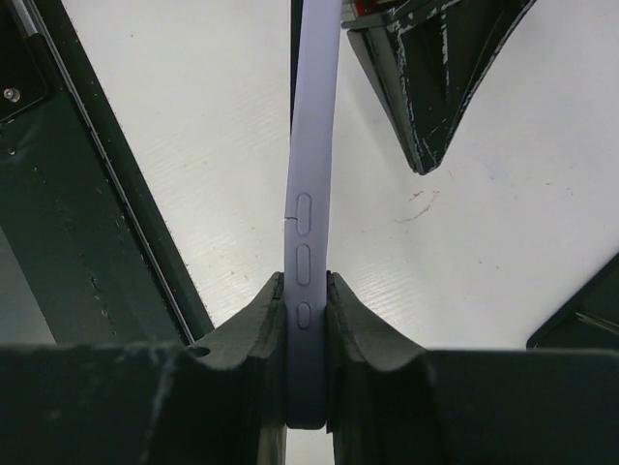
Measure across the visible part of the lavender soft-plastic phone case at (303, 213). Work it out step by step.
Physical size: about 1.3 cm
Edge pixels: (284, 213), (329, 214)
Size in pixels = sqrt((329 - 284)^2 + (214 - 213)^2) = 45 px
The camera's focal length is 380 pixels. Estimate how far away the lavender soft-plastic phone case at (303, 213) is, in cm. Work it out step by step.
Depth = focal length * physical size / size in pixels = 380 * 1.3 / 45 = 11.0 cm
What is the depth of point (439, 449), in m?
0.03
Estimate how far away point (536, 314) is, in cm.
34.5
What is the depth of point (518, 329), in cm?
34.7
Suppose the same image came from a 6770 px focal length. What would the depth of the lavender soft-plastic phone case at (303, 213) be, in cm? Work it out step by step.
Depth = focal length * physical size / size in pixels = 6770 * 1.3 / 45 = 195.6 cm
